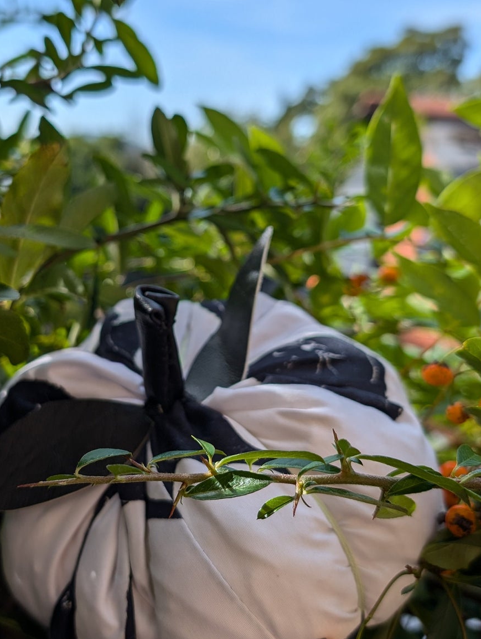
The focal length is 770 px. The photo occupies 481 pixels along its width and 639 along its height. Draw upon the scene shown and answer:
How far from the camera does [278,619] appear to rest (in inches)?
10.5

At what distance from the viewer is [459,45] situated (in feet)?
54.0

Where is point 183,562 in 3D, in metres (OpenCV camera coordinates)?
(-0.02, 0.08, 0.27)

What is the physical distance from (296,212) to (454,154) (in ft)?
17.3

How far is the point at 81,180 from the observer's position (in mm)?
6094

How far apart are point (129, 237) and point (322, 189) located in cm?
13

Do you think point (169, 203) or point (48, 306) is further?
point (169, 203)

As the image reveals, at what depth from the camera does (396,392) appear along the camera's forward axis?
1.10ft

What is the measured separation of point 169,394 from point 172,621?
8 centimetres

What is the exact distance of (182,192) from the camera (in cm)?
44

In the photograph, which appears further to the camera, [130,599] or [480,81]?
[480,81]

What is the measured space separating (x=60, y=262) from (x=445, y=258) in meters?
0.24

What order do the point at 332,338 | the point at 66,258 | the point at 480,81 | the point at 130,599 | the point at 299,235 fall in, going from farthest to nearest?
1. the point at 480,81
2. the point at 299,235
3. the point at 66,258
4. the point at 332,338
5. the point at 130,599

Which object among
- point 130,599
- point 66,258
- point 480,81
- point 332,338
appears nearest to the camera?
point 130,599

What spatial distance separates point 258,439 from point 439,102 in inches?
163

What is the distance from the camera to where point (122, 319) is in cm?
37

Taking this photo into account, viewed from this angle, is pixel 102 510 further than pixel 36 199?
No

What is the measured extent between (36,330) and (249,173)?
0.55ft

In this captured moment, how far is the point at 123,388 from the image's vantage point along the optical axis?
0.32 metres

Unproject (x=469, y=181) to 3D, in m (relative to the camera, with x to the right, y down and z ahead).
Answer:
(0.13, -0.08, 0.45)

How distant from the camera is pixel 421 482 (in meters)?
0.23

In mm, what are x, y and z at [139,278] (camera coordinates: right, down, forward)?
(-61, -24, 454)

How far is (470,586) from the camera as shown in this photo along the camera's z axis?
307mm
